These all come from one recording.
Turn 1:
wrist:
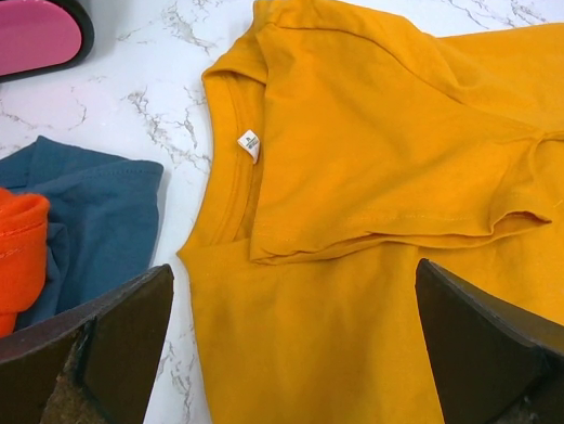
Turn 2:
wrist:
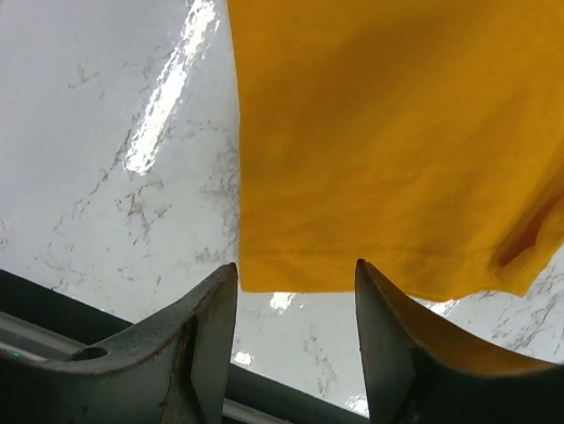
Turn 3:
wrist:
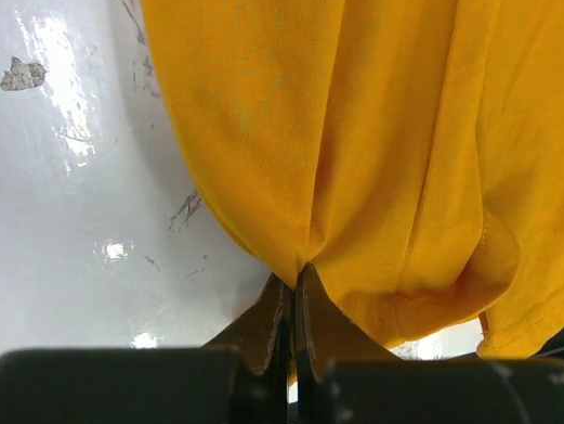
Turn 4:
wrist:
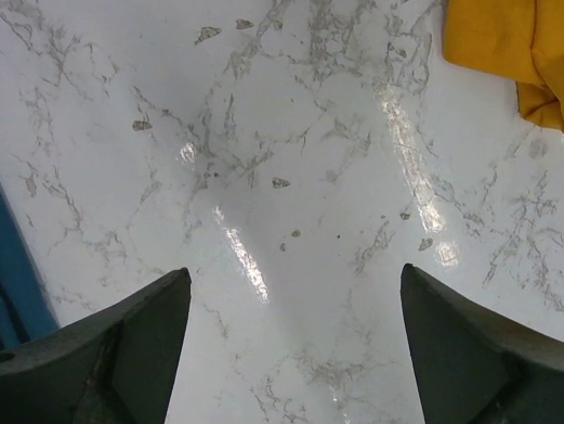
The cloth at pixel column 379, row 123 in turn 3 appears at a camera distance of 128mm.
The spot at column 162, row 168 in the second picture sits 180mm from the camera.
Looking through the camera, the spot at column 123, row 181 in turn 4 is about 251mm away.
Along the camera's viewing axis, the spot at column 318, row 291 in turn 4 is 278mm out.
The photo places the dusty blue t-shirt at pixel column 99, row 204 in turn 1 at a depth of 236mm.
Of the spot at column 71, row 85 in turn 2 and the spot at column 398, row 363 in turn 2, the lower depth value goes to the spot at column 398, row 363 in turn 2.
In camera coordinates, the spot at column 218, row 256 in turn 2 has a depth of 195mm.
